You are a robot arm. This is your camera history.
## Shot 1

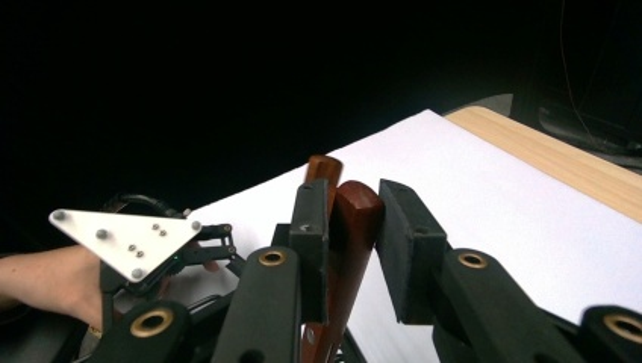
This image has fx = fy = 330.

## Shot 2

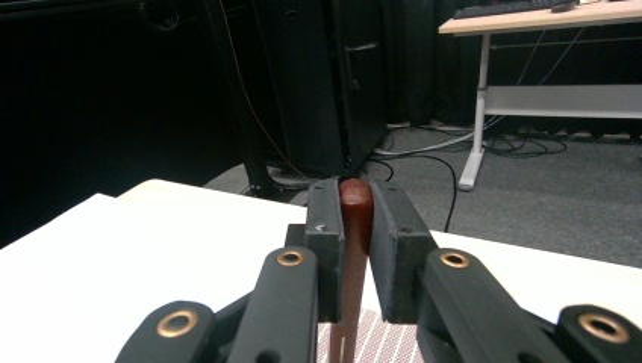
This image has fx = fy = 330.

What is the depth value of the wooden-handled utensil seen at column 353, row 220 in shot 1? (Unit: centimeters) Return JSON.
{"value_cm": 9.7}

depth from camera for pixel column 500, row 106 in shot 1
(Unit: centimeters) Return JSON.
{"value_cm": 141.2}

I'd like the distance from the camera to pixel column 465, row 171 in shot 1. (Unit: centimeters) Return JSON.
{"value_cm": 40.1}

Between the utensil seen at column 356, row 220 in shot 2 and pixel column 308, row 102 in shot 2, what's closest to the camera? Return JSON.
{"value": "utensil seen at column 356, row 220 in shot 2"}

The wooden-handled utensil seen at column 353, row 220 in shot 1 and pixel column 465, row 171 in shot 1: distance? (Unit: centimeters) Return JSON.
{"value_cm": 34.9}

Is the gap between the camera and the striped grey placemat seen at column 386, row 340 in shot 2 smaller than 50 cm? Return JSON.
{"value": true}

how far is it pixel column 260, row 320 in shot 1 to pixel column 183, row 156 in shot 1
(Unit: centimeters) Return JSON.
{"value_cm": 103.5}

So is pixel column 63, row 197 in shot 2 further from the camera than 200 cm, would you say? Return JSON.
{"value": false}

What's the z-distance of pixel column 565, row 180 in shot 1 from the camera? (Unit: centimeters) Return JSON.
{"value_cm": 38.5}

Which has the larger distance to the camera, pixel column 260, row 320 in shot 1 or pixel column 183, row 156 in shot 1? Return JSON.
{"value": "pixel column 183, row 156 in shot 1"}

